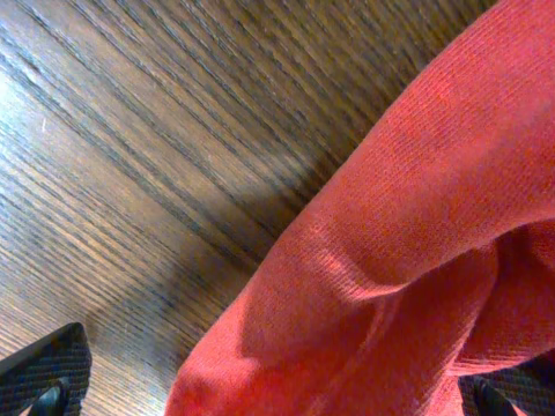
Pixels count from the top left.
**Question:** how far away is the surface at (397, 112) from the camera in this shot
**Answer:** 0.070 meters.

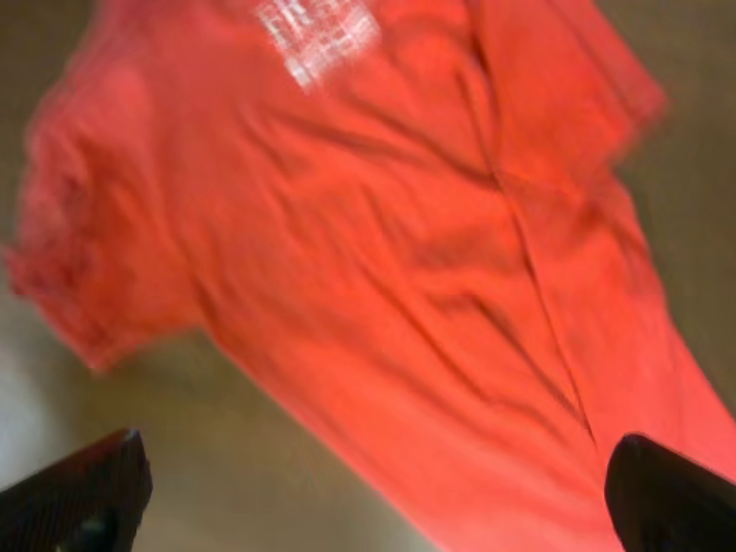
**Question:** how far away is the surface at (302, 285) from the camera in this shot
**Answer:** 0.406 meters.

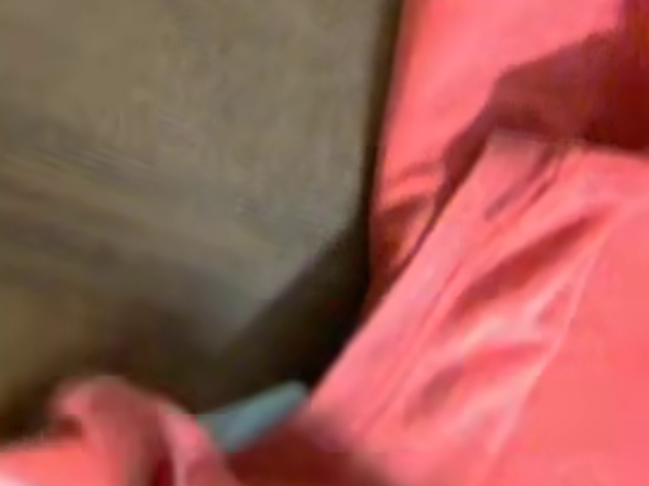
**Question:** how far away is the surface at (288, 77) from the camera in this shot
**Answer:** 0.216 meters.

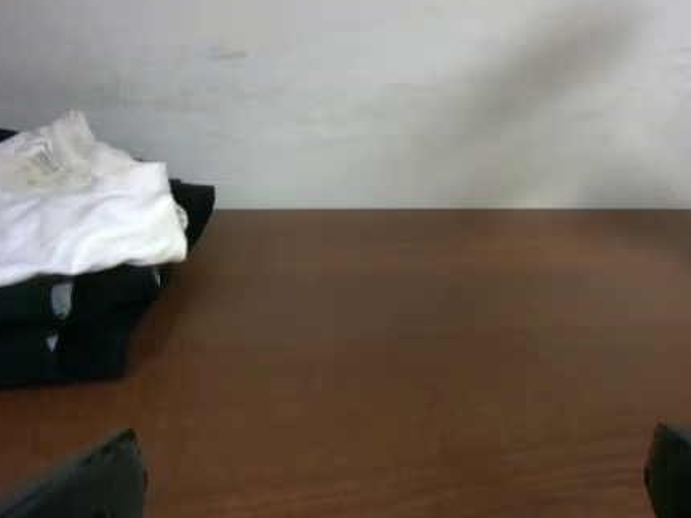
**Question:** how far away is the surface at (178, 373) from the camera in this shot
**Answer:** 0.369 meters.

